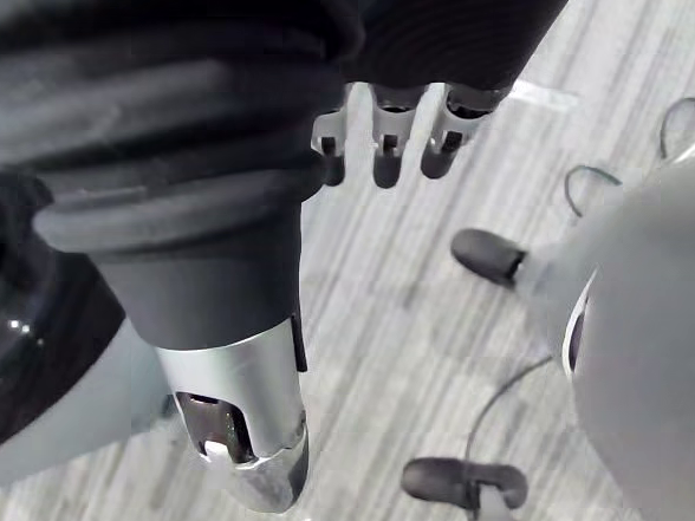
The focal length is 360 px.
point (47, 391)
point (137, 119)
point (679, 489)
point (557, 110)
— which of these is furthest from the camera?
point (557, 110)

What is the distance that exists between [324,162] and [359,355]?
1.834 feet

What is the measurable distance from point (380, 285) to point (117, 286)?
547 mm

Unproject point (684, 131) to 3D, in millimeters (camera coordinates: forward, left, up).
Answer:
(503, -472, 180)

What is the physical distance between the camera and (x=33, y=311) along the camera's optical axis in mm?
404

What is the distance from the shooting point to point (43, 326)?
411 mm

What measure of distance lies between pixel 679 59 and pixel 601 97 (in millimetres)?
118

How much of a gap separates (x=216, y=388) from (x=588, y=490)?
2.116 ft

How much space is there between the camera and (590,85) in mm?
558

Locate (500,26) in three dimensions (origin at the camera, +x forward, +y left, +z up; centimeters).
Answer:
(8.0, -3.3, 5.1)

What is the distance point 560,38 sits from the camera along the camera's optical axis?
57.8cm

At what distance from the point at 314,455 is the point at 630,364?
573 mm

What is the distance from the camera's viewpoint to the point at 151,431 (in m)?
0.691

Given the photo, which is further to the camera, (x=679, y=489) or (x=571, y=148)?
(x=571, y=148)

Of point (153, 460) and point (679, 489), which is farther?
point (153, 460)

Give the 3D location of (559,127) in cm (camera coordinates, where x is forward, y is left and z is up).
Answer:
(55.6, -32.3, 20.4)

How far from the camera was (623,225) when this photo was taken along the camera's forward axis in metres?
0.175

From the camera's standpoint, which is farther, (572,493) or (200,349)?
(572,493)

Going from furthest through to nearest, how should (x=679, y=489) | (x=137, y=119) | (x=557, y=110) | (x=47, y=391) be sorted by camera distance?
(x=557, y=110) → (x=47, y=391) → (x=679, y=489) → (x=137, y=119)

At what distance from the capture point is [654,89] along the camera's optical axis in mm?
527

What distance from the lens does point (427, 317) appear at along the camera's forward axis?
574mm

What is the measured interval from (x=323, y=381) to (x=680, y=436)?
21.17 inches

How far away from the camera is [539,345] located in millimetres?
530
